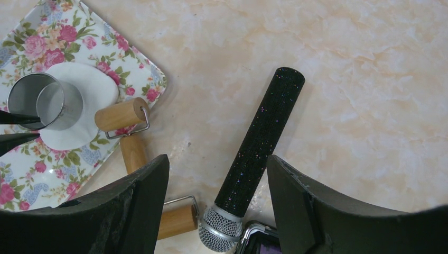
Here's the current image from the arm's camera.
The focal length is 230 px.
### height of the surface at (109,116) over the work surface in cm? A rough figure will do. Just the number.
4

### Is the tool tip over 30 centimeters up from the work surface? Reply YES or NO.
NO

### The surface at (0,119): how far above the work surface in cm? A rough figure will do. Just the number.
10

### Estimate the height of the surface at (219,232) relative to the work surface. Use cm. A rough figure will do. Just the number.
5

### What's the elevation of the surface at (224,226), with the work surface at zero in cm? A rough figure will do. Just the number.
5

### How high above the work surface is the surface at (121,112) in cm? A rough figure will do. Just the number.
4

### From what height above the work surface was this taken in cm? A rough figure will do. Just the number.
31

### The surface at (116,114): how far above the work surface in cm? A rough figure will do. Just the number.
4

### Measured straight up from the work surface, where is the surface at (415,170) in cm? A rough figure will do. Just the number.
0

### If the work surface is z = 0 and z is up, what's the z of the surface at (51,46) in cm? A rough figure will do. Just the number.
0

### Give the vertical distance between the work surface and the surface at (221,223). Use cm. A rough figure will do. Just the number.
5

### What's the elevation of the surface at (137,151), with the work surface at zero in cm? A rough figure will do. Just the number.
3

